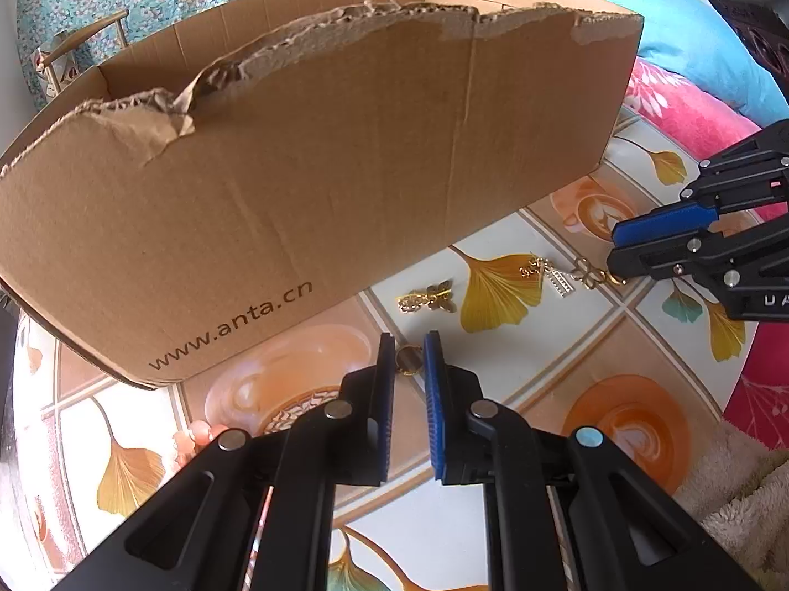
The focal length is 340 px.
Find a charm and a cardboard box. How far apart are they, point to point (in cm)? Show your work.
Charm: pixel (435, 296), depth: about 14.1 cm
Cardboard box: pixel (171, 219), depth: about 7.1 cm
Difference in the image plane: about 7.6 cm
Depth difference = 14.1 - 7.1 = 7.0 cm
Straight-line distance = sqrt(difference in the image plane^2 + depth difference^2) = sqrt(7.6^2 + 7.0^2) = 10.3 cm
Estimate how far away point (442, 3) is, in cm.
21.5
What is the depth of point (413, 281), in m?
0.15
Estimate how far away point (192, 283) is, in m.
0.09
